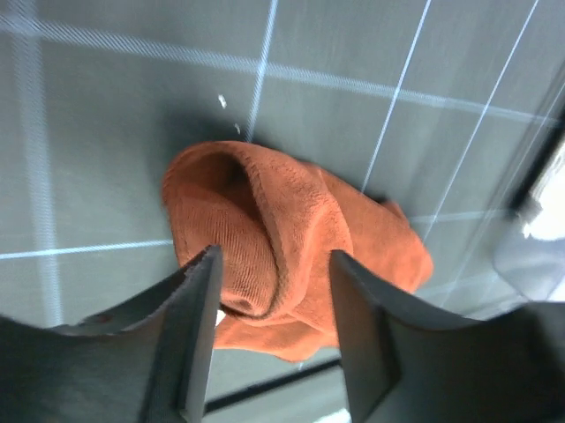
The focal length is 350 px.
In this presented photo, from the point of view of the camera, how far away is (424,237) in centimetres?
35.0

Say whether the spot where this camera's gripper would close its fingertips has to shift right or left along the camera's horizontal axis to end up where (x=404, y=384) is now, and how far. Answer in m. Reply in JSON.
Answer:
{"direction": "right", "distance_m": 0.025}

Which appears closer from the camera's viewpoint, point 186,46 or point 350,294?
point 350,294

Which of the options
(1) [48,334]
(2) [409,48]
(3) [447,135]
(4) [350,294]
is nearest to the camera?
(1) [48,334]

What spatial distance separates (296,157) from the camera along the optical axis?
229 mm

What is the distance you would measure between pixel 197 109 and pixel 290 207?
73 mm

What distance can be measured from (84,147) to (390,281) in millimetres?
242

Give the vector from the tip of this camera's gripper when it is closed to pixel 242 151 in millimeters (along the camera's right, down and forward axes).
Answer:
(-17, -49, 20)

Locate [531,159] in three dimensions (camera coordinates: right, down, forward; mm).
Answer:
(269, -59, 372)

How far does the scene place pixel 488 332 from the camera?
0.041 meters

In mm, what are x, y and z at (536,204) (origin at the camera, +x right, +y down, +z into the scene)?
(285, -11, 387)

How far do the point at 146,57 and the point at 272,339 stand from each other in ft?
0.736

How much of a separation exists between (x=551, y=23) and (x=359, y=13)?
19.5 centimetres

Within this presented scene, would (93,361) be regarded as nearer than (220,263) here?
Yes

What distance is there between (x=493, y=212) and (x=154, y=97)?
1.244 feet

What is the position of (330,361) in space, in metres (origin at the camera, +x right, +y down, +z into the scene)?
(0.053, 0.168, 0.390)

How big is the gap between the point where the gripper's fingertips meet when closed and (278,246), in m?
0.013

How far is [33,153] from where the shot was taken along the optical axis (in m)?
0.159

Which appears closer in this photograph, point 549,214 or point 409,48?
point 409,48

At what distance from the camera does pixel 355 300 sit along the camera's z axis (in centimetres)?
9.5

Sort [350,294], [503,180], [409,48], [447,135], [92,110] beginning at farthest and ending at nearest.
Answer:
[503,180] → [447,135] → [409,48] → [92,110] → [350,294]

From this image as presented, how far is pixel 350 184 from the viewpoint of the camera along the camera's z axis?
0.264 meters

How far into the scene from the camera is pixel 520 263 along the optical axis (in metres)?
0.404

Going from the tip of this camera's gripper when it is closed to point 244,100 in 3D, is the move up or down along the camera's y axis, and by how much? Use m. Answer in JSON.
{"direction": "up", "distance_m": 0.081}

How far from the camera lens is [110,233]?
19.6 centimetres

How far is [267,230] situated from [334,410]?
1.271 feet

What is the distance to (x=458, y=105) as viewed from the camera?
277 millimetres
